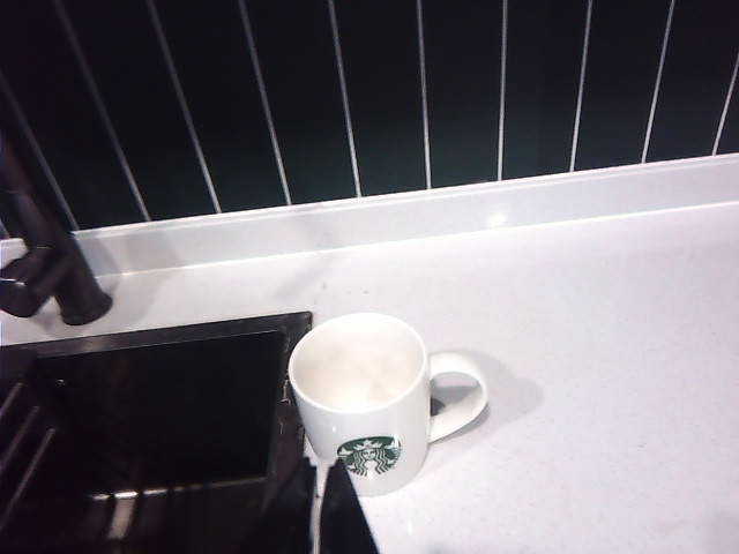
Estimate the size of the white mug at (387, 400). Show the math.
Actual size ~ 10.6 cm
Edge pixels: (316, 327), (428, 443)
Apparent size = sqrt((428 - 316)**2 + (443 - 327)**2) = 161 px
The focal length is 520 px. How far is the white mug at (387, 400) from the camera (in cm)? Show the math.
Depth = focal length * actual size / apparent size = 520 * 10.6 / 161 = 34.2 cm
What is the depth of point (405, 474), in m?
0.344
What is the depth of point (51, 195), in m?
0.554
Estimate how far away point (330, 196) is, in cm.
57.3
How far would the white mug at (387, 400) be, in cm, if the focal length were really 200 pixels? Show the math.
Depth = focal length * actual size / apparent size = 200 * 10.6 / 161 = 13.2 cm
